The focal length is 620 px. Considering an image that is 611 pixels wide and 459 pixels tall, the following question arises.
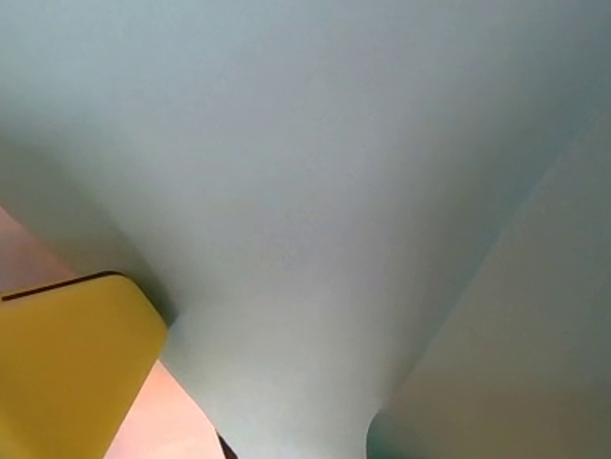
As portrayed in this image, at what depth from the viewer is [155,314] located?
0.381 feet

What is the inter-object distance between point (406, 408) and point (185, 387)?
5.3 centimetres

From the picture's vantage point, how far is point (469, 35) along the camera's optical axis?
2.74 inches

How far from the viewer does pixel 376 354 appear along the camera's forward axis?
9.1cm

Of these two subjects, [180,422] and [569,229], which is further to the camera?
[180,422]

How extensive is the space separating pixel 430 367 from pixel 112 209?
0.070 m

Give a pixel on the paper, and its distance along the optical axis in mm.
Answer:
(293, 162), 91 mm

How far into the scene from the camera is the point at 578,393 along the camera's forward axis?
70 millimetres

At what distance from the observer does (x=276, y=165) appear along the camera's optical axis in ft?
0.304

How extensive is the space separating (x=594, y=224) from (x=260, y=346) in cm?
6.0

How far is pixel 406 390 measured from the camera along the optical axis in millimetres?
88

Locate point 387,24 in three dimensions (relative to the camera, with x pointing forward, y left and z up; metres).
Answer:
(0.076, -0.010, 0.024)

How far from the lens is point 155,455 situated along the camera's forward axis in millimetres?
140

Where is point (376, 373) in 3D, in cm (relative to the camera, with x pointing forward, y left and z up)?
(9.2, -1.1, -2.2)

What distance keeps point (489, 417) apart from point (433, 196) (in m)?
0.030

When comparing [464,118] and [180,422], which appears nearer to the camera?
[464,118]

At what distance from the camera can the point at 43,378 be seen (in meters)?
0.095

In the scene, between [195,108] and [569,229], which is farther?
[195,108]
